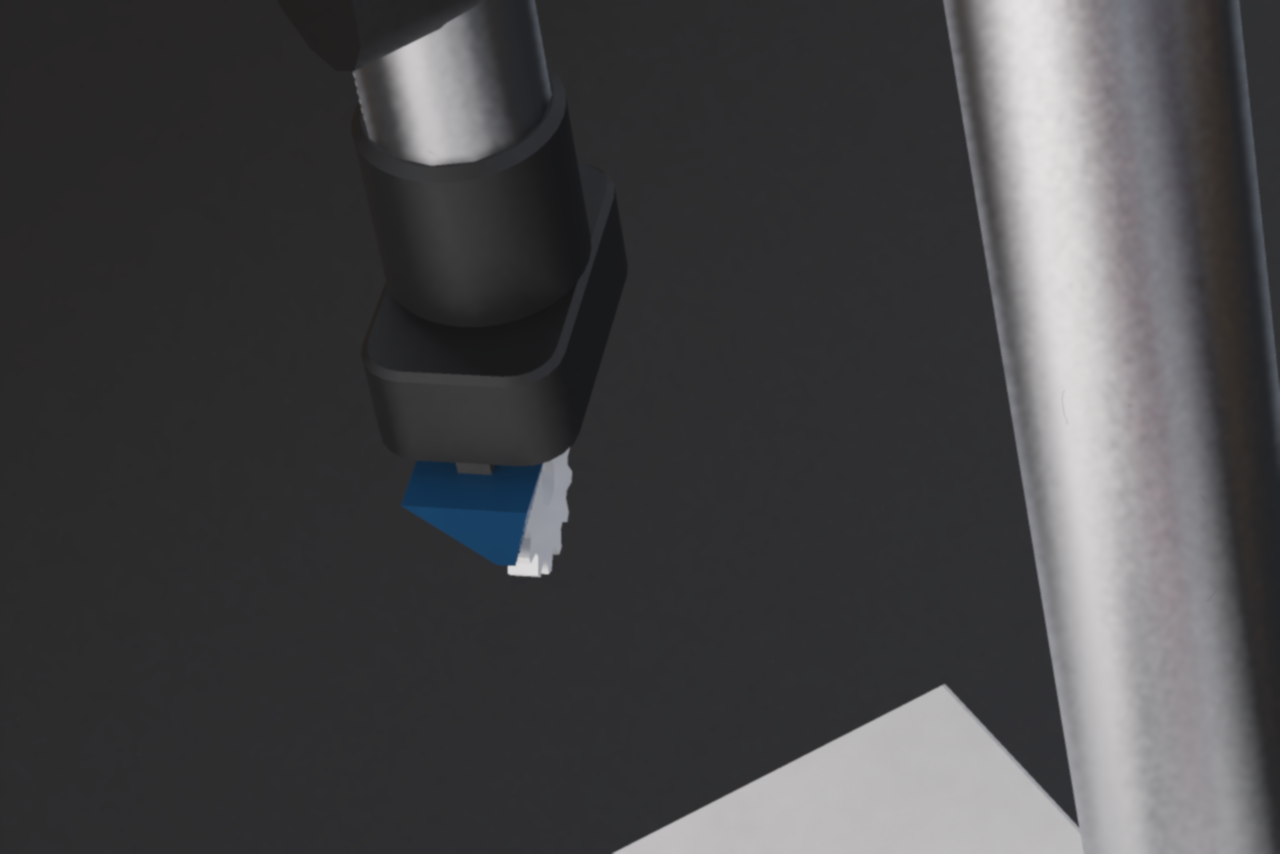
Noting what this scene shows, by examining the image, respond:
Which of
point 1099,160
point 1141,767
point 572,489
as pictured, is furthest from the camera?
point 572,489

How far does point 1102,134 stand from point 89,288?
228.7cm

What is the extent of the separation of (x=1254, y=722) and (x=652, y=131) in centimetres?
217.9

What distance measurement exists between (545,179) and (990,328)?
5.401 ft

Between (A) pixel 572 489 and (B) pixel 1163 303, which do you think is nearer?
(B) pixel 1163 303

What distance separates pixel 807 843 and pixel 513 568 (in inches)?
5.25

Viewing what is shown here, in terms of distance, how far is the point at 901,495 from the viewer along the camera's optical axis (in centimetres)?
246.5

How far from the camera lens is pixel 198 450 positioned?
2654mm

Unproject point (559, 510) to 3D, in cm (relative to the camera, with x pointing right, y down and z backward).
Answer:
(-2.5, 2.6, -108.9)

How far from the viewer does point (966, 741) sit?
1134 mm

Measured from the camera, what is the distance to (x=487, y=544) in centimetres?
103.1

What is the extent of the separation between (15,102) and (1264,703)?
2.489m

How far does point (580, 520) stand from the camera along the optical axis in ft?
8.232

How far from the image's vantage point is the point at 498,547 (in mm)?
1033

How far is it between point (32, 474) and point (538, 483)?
1.663 m

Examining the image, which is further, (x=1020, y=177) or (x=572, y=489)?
(x=572, y=489)

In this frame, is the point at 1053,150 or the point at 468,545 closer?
the point at 1053,150

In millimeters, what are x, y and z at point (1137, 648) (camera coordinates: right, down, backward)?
(98, 43, -697)

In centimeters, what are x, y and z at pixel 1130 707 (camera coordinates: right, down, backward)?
(9.8, 5.6, -70.8)

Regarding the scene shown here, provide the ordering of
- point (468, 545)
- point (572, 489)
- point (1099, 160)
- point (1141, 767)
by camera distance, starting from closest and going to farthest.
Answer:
point (1099, 160) < point (1141, 767) < point (468, 545) < point (572, 489)

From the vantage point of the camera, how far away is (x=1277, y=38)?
2.804 m

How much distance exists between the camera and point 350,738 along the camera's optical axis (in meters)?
2.379

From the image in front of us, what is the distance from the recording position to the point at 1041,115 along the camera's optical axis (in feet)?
2.034
